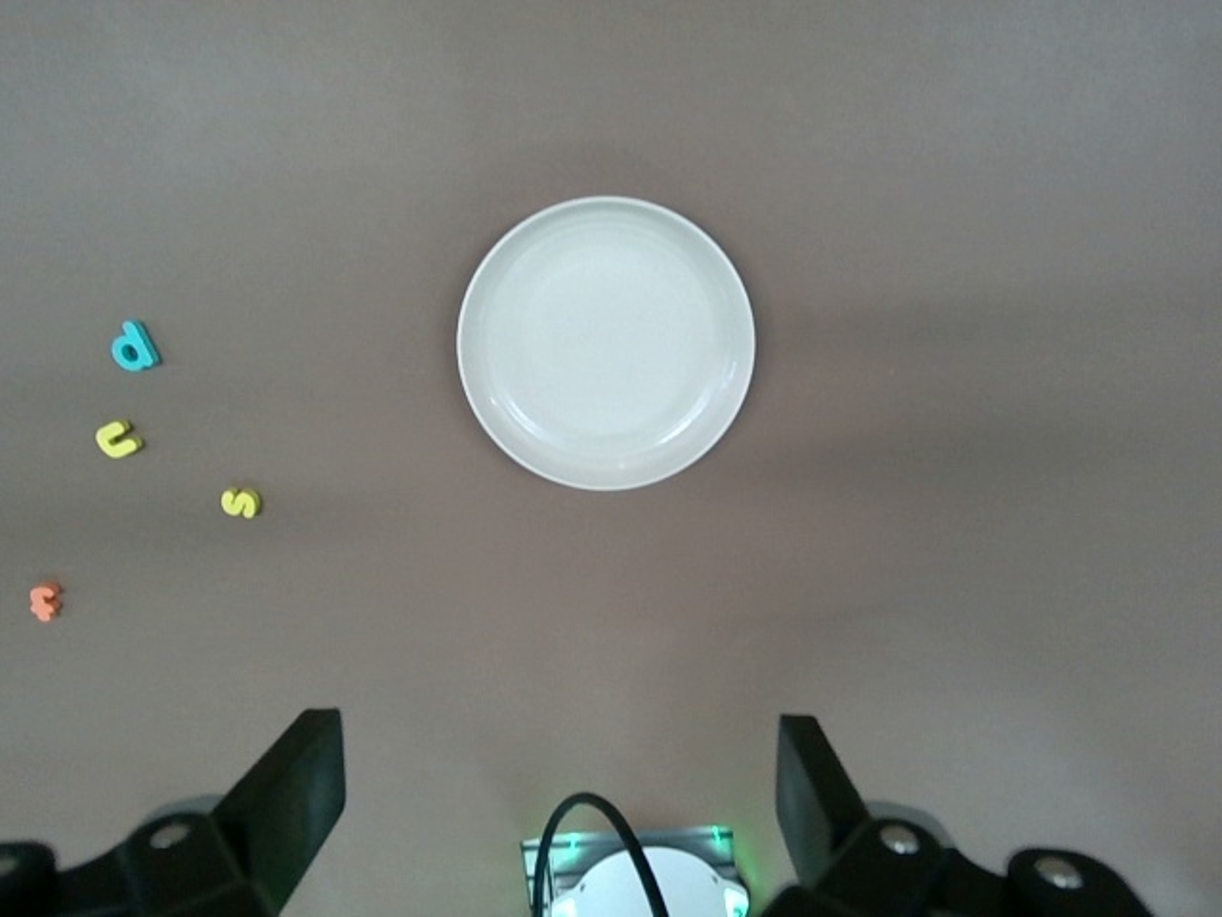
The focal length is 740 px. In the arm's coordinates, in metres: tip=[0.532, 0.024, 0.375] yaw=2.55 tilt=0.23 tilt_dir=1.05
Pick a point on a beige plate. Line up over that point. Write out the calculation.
Beige plate: pixel (604, 342)
Where the gripper would land: (586, 367)
Offset right in the picture ≈ 0.013 m
Offset up in the picture ≈ 0.017 m
Picture right, in the arm's axes = (cos(yaw), sin(yaw)) = (cos(2.55), sin(2.55)) = (-0.830, 0.558)
Picture up, in the arm's axes = (-sin(yaw), cos(yaw)) = (-0.558, -0.830)
Move = offset right * picture right + offset up * picture up = 0.013 * (-0.830, 0.558) + 0.017 * (-0.558, -0.830) = (-0.020, -0.007) m
Goal = tip + move = (0.532, 0.024) + (-0.020, -0.007) = (0.512, 0.017) m
Length of the move = sqrt((-0.020)^2 + (-0.007)^2) = 0.021 m
Lined up to begin with (within 0.02 m)? 0.021 >= 0.02, so no
